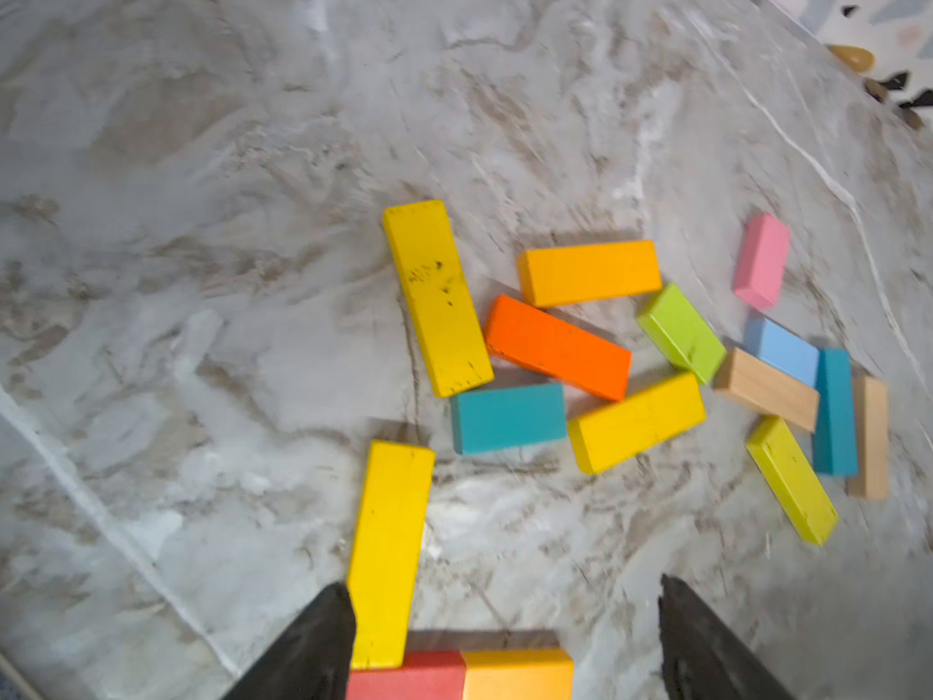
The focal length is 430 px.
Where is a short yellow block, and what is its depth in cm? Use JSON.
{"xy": [772, 447], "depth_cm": 29.9}
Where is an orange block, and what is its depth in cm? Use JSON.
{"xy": [533, 339], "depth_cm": 23.7}
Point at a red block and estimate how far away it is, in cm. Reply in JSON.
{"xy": [412, 696], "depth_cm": 19.5}
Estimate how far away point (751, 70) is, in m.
0.35
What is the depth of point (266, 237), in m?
0.20
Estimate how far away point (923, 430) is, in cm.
39.8
